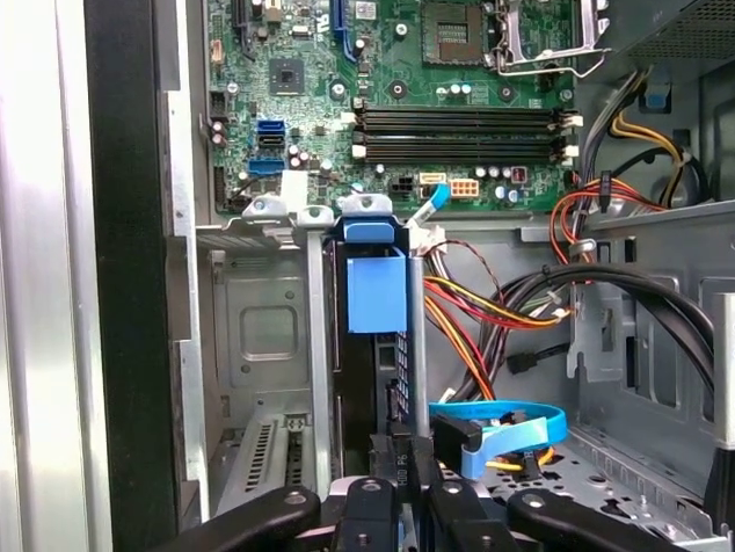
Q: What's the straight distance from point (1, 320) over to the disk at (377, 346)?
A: Somewhere around 26.7 cm.
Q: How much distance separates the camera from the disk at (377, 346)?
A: Approximately 16.3 cm.
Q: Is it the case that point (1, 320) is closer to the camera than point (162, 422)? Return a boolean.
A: false
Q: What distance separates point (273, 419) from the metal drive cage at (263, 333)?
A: 5.6 cm
